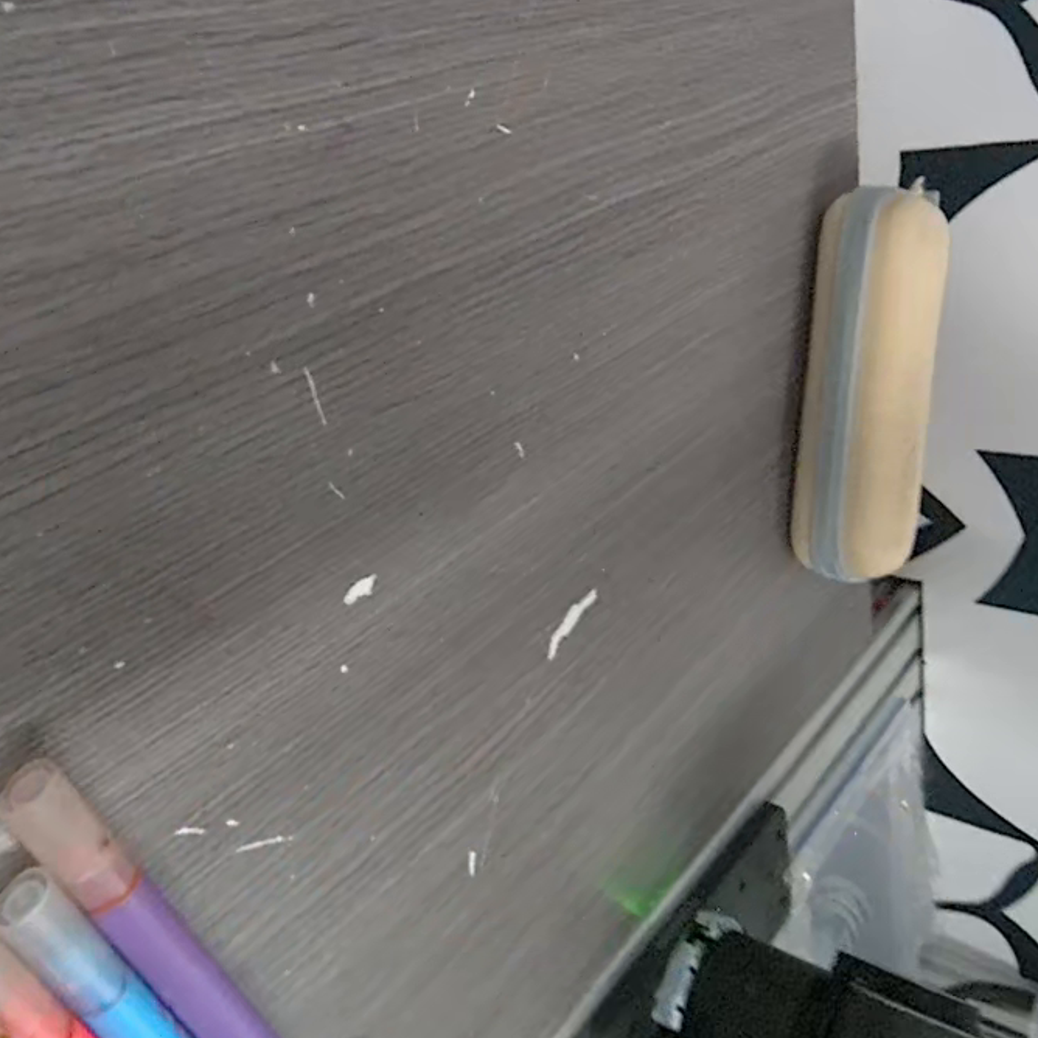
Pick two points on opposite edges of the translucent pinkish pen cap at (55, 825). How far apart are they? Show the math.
Real size ≈ 3.8 cm
Edges: (14, 774), (117, 901)
Size in pixels = √((117 - 14)² + (901 - 774)²) = 164 px
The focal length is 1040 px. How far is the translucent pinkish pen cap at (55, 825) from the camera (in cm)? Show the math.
Distance = focal length · real size / size in pixels = 1040 · 3.8 / 164 = 24.1 cm
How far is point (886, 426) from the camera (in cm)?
48.8
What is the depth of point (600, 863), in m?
0.43
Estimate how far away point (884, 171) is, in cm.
58.9
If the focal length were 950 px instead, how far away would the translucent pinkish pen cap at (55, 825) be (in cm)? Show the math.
Distance = focal length · real size / size in pixels = 950 · 3.8 / 164 = 22.0 cm
